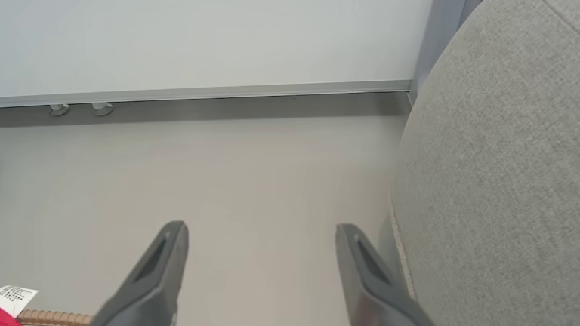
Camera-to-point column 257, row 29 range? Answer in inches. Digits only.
21.4
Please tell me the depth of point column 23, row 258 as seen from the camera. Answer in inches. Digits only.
18.4
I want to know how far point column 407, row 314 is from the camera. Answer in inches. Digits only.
3.0
